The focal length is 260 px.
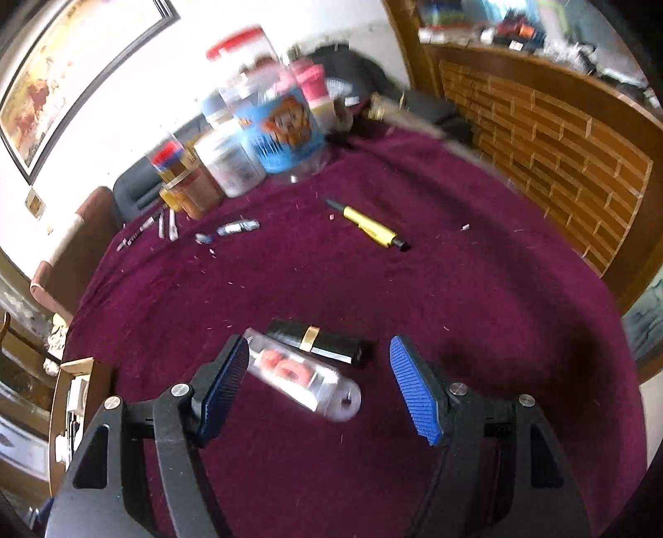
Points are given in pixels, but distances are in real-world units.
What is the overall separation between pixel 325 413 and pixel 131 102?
1904mm

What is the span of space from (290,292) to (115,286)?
0.430m

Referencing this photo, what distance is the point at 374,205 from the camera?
0.828 ft

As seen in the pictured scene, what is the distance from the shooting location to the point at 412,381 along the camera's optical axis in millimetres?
87

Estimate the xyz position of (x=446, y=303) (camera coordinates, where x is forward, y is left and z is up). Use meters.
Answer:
(0.167, -0.093, -0.023)

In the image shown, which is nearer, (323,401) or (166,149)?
(323,401)

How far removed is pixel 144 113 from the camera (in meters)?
1.124

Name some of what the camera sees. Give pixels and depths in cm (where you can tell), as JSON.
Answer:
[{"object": "yellow pen", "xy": [369, 225], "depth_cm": 23.0}, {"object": "gold band", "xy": [310, 339]}]

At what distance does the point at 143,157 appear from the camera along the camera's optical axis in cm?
123.3

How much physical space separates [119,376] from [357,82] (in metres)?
1.457

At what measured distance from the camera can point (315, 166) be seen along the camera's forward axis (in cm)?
33.7

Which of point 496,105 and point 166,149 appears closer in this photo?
point 166,149

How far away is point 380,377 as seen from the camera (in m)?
0.155

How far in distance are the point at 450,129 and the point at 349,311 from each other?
0.971 metres

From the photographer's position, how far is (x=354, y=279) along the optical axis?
21.1 cm

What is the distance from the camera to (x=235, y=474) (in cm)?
13.8

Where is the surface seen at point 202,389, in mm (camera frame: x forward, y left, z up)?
(74, 39, -40)

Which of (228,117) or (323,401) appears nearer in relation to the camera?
(323,401)
